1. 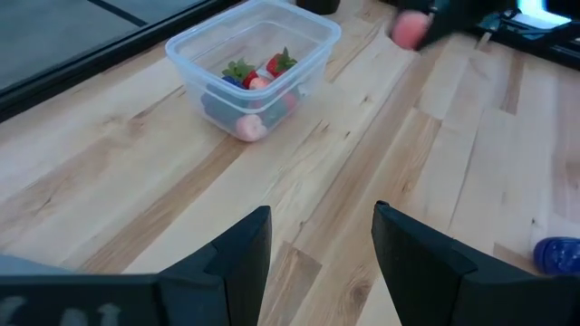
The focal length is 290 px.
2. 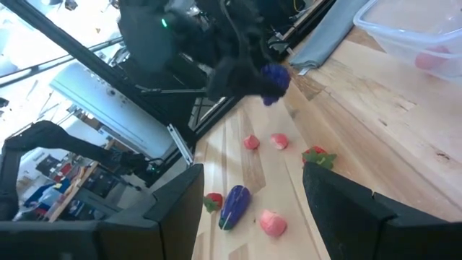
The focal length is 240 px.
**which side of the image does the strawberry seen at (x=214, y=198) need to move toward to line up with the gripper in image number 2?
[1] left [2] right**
[2] right

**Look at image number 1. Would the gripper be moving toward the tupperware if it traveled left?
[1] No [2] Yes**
[2] Yes

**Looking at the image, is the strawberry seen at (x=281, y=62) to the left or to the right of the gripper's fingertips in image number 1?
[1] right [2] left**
[2] left

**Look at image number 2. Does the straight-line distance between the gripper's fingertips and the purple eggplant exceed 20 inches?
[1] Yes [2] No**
[2] No

